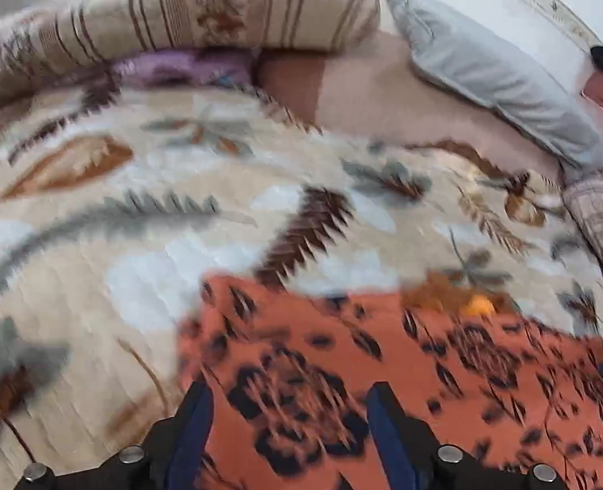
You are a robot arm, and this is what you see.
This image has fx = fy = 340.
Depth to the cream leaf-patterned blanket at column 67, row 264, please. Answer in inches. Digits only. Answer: 8.7
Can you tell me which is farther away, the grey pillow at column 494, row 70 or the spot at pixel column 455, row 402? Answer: grey pillow at column 494, row 70
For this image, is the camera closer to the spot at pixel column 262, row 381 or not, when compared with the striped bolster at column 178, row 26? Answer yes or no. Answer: yes
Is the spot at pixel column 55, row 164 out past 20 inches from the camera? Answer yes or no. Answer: no
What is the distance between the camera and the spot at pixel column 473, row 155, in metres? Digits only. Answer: 0.573
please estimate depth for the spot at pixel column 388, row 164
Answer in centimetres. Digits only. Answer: 50.0
